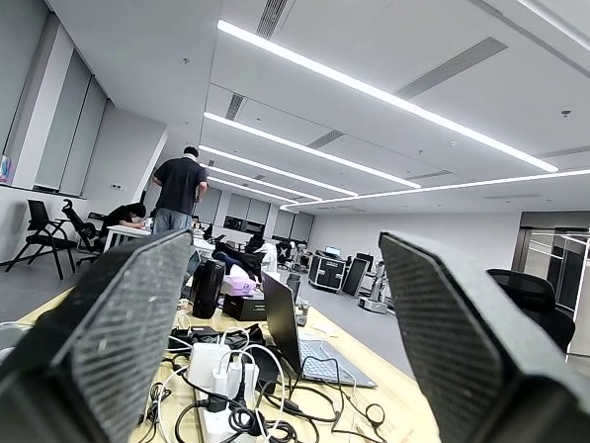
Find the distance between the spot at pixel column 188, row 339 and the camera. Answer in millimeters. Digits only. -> 787
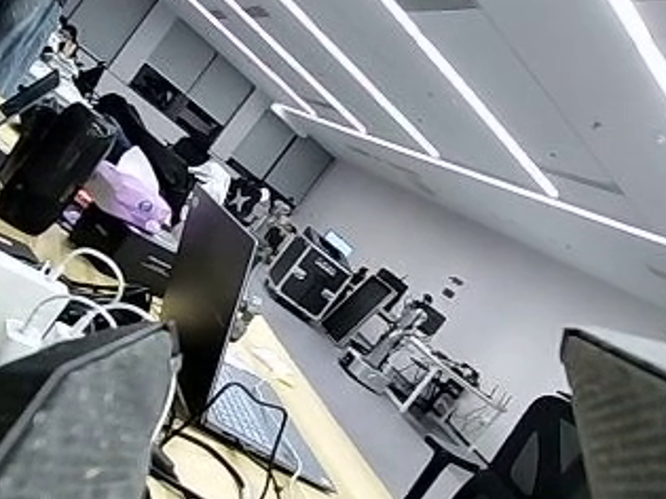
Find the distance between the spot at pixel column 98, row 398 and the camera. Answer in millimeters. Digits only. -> 76
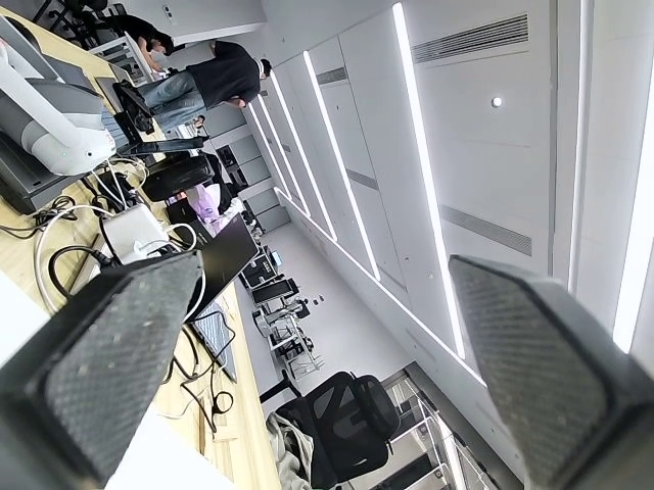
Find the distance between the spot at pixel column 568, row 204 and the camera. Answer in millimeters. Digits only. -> 1886
